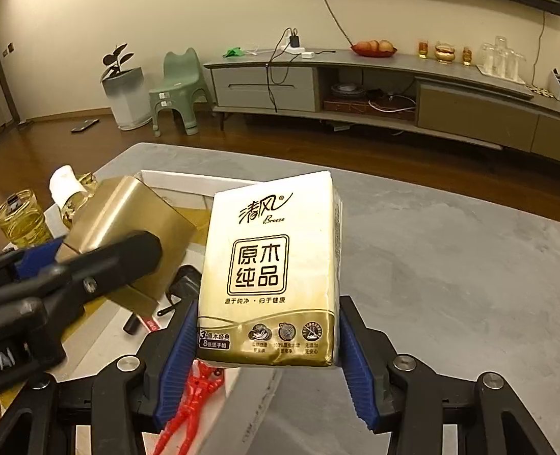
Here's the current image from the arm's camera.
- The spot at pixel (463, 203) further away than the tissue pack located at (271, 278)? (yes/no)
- yes
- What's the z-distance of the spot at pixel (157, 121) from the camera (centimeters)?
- That's 185.5 cm.
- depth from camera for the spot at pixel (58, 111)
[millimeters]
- It's about 2951 mm away.
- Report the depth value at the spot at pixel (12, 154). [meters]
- That's 2.496 m.
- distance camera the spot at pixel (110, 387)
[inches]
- Around 2.4 in.
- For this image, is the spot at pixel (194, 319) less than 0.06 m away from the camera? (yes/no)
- no
